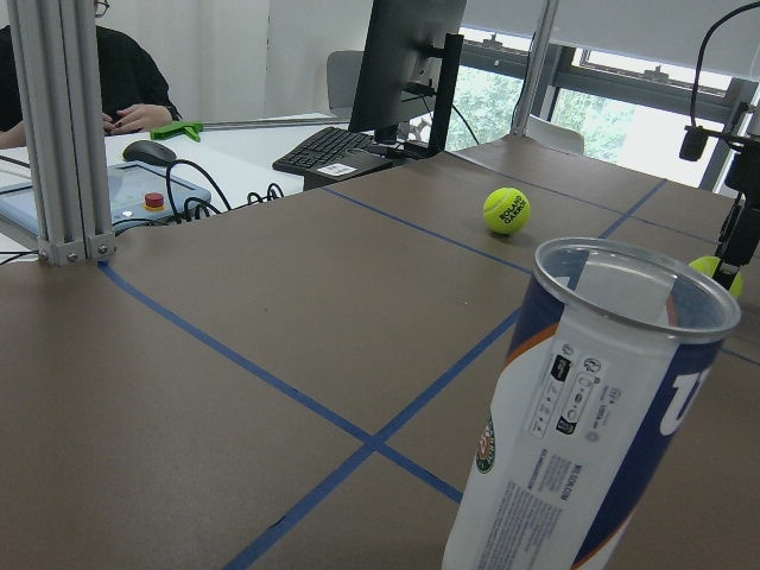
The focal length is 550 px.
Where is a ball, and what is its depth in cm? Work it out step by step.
Position in the image: (505, 207)
Edges: (483, 210), (530, 210)
Span in pixels = 530 − 483 = 47 px
Physical span ≈ 6.6 cm
Depth = focal length × physical span ÷ span in pixels = 550 × 6.6 ÷ 47 = 77.2 cm
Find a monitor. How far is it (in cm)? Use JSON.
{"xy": [412, 46], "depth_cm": 119.2}
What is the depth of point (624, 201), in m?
1.082
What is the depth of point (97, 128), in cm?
53.2
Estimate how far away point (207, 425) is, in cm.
40.1
